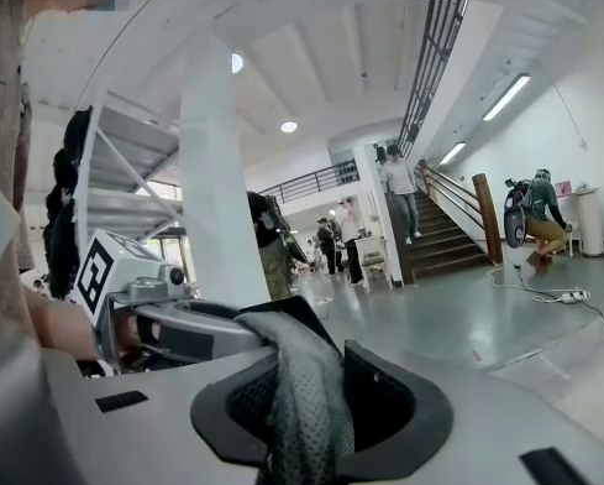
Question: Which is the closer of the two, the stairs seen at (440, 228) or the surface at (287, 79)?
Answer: The stairs seen at (440, 228).

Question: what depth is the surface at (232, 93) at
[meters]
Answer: 0.992m.

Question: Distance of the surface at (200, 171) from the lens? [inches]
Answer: 30.7in.

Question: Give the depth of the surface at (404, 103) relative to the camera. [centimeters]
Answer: 558.4cm.

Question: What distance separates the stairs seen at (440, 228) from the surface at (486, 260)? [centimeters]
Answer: 107.2cm.

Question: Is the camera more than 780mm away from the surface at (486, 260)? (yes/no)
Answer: Yes.

